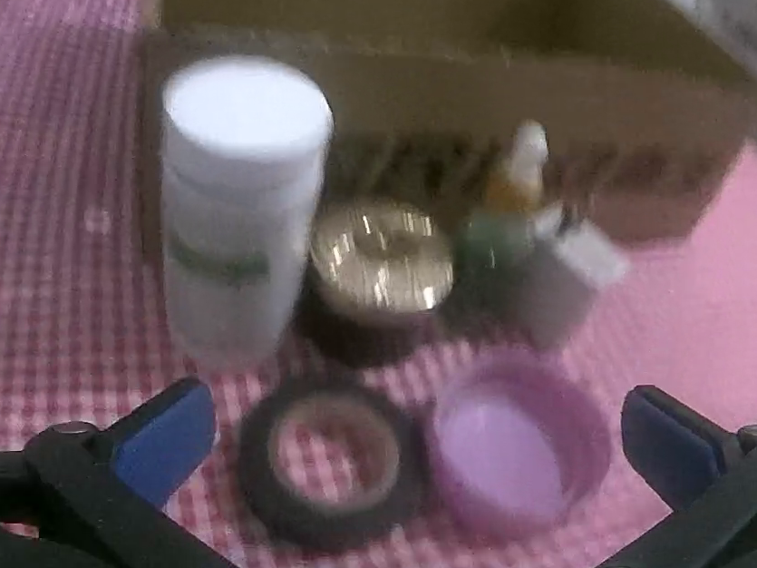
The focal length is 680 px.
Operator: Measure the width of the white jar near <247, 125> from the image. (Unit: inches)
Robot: Approx. 1.9 in.
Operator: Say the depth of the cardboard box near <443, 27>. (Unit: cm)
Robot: Approx. 47.0 cm.
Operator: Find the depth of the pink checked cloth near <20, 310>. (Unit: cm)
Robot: Approx. 24.3 cm.
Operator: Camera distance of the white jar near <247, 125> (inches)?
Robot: Approx. 7.6 in.
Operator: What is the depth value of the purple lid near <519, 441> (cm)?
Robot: Approx. 25.8 cm.
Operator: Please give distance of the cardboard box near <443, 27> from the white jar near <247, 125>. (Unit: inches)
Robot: Approx. 12.1 in.
